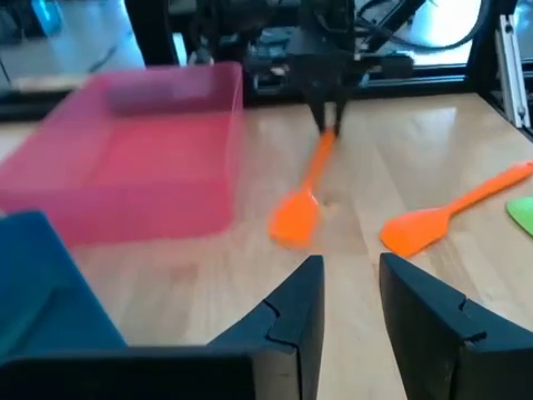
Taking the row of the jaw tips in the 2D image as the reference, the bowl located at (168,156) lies above it.
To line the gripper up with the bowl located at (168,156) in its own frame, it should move 18.2 centimeters left and 3.5 centimeters down.
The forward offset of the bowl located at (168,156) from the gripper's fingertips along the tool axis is 31.4 centimeters.
